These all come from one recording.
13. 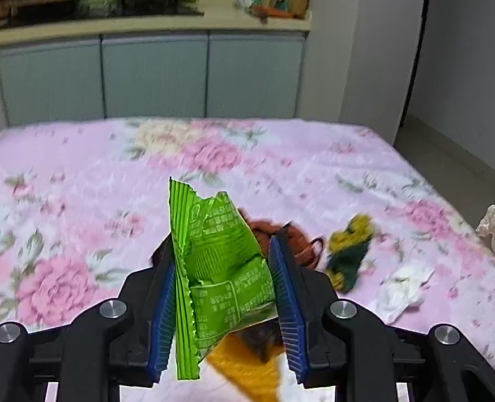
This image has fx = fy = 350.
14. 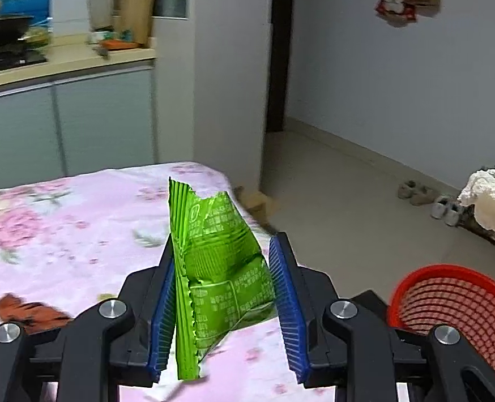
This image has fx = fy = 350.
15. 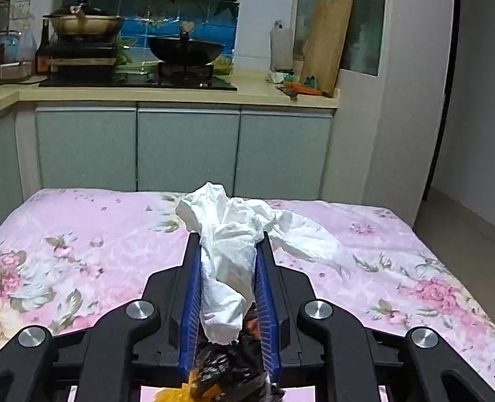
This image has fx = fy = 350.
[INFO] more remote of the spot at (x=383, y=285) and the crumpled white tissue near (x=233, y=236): the spot at (x=383, y=285)
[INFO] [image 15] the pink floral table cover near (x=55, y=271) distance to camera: 367 mm
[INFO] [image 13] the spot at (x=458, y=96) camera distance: 2003 mm
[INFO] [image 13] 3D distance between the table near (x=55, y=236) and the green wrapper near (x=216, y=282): 267 mm
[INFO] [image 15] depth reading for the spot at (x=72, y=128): 1061 mm
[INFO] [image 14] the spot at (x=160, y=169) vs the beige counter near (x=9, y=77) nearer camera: the spot at (x=160, y=169)
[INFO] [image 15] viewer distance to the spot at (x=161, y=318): 79 mm
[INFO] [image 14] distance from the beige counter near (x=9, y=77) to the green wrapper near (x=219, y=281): 1132 mm
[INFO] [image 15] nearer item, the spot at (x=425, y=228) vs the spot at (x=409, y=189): the spot at (x=409, y=189)
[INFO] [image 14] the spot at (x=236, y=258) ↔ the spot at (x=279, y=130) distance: 2631 mm
